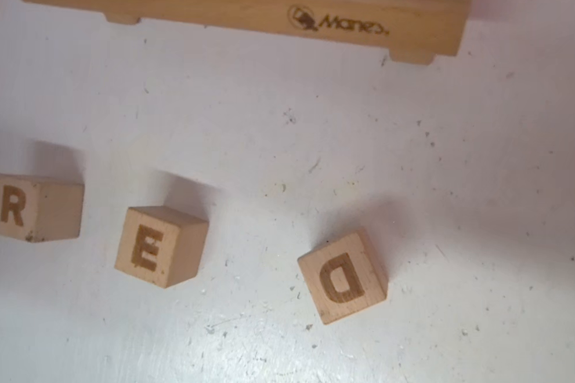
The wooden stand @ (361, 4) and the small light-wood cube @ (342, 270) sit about 0.096 meters from each other.
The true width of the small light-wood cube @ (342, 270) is 0.033 meters.
